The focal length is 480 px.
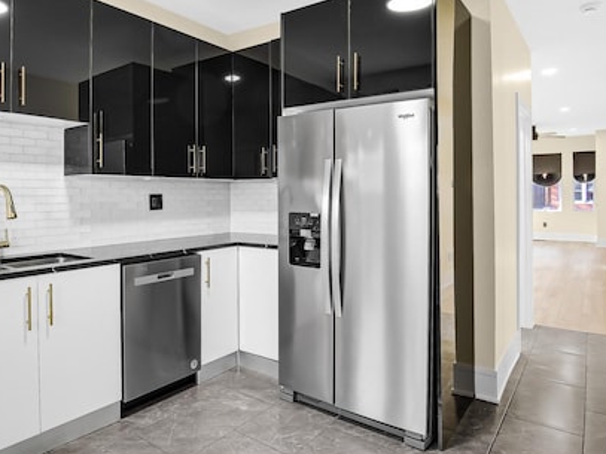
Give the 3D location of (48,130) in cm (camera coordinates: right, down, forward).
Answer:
(-163, -62, 286)

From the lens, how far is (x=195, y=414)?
9.65 feet

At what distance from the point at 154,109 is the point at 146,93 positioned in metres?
0.12

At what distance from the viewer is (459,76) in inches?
126

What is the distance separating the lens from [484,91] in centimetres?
330

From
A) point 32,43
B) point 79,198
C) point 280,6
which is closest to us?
point 32,43

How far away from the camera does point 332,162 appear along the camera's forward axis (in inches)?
110

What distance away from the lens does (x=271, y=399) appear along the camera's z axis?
3.21 meters

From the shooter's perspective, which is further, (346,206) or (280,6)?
(280,6)

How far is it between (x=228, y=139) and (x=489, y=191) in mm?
1965

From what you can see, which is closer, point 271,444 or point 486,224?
point 271,444

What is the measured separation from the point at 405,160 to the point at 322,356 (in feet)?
4.16

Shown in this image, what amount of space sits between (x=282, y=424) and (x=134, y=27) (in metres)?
2.67

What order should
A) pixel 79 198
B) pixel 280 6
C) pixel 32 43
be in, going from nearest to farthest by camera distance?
pixel 32 43 < pixel 79 198 < pixel 280 6

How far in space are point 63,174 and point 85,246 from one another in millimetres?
517

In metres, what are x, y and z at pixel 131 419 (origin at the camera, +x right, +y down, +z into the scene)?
(-1.03, 1.14, 2.82)

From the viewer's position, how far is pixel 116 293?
8.83 ft

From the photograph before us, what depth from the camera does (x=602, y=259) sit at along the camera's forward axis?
10002 mm

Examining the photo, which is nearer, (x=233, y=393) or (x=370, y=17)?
(x=370, y=17)

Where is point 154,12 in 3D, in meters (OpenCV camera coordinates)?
(-1.16, -1.67, 3.51)

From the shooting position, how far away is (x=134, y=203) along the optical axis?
3530mm

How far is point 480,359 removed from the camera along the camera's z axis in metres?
3.42

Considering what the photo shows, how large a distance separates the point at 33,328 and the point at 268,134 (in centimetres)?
218
